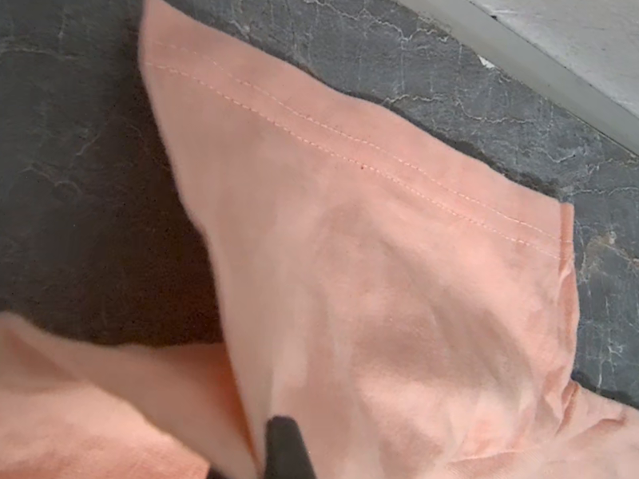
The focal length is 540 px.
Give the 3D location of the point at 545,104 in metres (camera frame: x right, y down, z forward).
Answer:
(0.096, -0.056, 0.238)

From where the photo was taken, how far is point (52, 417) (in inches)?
4.72

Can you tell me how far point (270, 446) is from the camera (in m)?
0.085

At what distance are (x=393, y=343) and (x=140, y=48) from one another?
11.1 centimetres

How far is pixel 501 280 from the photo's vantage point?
0.694 ft

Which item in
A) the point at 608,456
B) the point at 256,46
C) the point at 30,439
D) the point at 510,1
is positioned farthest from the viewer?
the point at 608,456

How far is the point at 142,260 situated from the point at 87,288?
0.015 m

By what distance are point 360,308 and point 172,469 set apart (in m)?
0.067

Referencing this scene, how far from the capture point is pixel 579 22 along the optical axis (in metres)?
0.242

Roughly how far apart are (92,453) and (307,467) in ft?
0.224

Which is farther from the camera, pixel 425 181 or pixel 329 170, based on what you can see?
pixel 425 181

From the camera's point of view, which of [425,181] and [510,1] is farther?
[510,1]

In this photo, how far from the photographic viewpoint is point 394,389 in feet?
0.570

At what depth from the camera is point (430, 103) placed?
0.195 m

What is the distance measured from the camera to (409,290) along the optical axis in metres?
0.182

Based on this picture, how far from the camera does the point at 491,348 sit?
0.203 m

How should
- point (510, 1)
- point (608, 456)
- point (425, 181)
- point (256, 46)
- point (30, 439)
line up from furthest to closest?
1. point (608, 456)
2. point (510, 1)
3. point (425, 181)
4. point (256, 46)
5. point (30, 439)

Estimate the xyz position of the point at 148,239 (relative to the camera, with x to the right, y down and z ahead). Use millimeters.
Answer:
(-44, 0, 135)

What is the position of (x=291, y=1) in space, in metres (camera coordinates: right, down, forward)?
(-0.009, -0.069, 0.157)

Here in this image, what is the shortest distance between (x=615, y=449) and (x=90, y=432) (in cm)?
23.1

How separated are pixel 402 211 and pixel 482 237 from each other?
3.9 centimetres

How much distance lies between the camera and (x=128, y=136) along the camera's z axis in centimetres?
13.0
